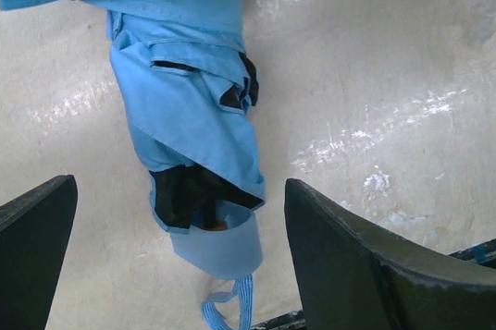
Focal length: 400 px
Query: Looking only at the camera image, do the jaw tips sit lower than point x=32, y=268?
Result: no
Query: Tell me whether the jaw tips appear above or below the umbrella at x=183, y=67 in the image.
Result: below
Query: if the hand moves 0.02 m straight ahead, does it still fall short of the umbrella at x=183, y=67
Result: yes
